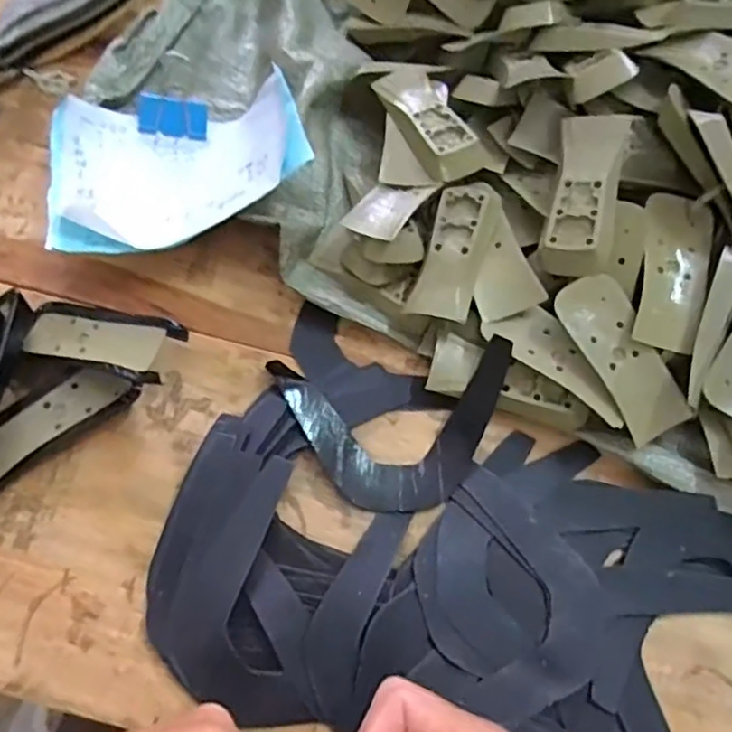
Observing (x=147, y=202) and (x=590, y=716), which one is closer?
(x=590, y=716)

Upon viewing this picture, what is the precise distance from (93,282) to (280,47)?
0.772 ft

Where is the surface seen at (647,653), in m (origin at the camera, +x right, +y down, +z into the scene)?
(0.165, 0.169, 0.375)

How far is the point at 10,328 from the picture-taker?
399mm

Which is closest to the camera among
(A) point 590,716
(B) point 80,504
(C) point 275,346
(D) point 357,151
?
(A) point 590,716

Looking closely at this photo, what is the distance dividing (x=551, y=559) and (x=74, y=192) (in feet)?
1.313

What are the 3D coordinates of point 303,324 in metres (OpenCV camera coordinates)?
(-0.044, -0.029, 0.448)

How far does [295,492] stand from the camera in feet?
1.319

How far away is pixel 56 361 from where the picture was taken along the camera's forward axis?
41.2 cm

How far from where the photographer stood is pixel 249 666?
1.138ft

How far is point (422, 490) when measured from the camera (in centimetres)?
40.2

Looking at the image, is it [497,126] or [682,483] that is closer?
[682,483]

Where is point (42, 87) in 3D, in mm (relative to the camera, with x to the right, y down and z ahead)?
(-264, -228, 522)

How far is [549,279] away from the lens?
1.439 ft

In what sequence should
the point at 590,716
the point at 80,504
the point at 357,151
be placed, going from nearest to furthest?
the point at 590,716 < the point at 80,504 < the point at 357,151

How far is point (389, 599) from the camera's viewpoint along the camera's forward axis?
1.196ft

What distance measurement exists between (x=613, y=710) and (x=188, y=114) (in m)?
0.494

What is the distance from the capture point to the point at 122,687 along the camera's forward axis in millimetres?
349

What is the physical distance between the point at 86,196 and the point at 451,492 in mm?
323

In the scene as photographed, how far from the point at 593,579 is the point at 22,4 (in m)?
0.598

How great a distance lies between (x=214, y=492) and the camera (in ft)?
1.232

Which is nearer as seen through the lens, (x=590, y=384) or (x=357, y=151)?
(x=590, y=384)

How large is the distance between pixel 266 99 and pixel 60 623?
38.4cm
